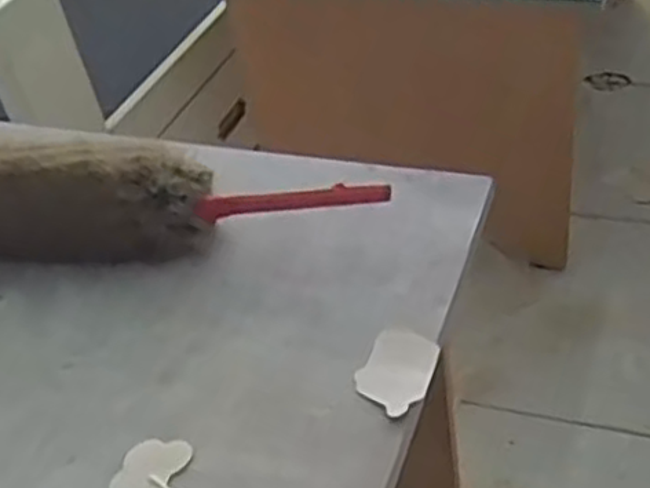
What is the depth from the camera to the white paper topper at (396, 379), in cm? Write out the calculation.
Opposite edges: (435, 341), (388, 417)
Actual size across the view ~ 6.1 cm
Apparent size = sqrt((435 - 388)**2 + (417 - 341)**2) = 89 px
Focal length ~ 870 px
Depth = focal length * actual size / apparent size = 870 * 6.1 / 89 = 59.6 cm
